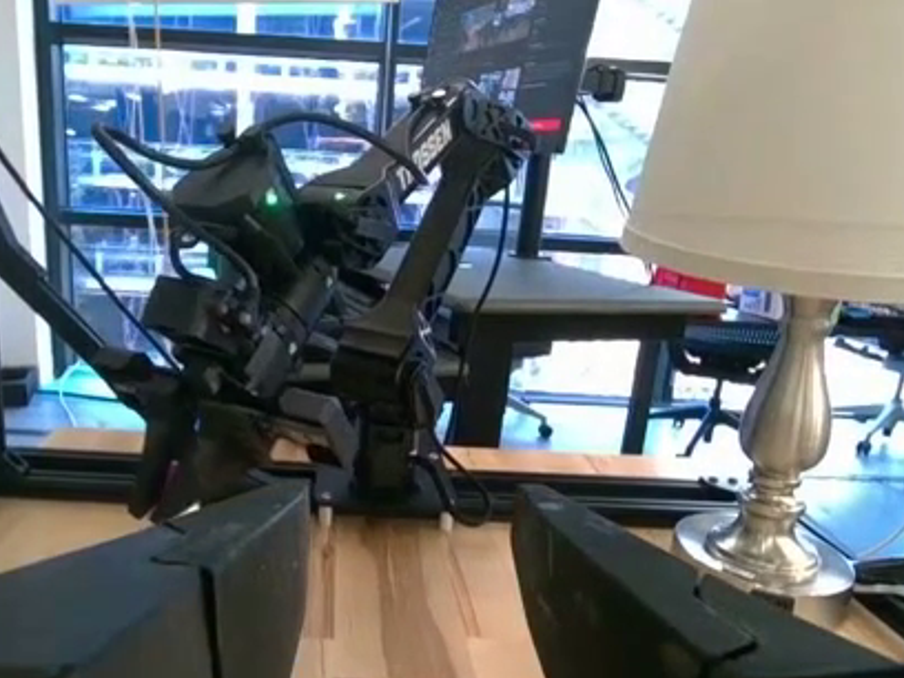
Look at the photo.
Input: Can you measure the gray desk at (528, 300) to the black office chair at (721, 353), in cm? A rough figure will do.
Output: 226 centimetres
